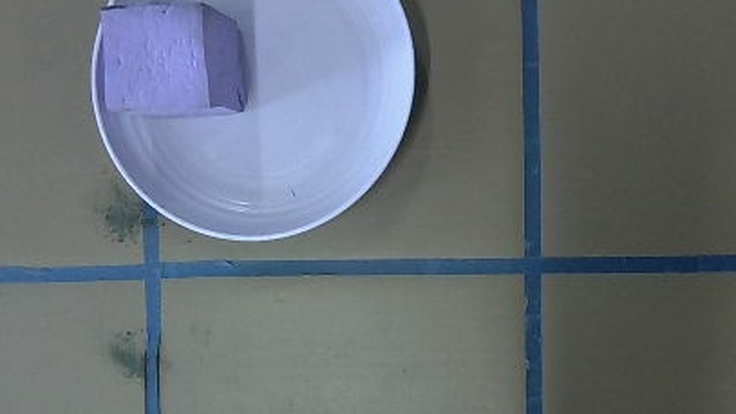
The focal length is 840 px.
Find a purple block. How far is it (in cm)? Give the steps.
Location: (170, 56)
Endpoints: (104, 62), (239, 58)
Size in pixels = √((239 - 104)² + (62 - 58)²) = 135 px
Actual size ≈ 7.8 cm
Distance from the camera = focal length × actual size / size in pixels = 840 × 7.8 / 135 = 48.5 cm
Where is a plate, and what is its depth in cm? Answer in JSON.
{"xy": [266, 172], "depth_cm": 52.1}
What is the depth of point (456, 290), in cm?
51.1
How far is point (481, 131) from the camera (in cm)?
50.9
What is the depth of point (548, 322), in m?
0.505
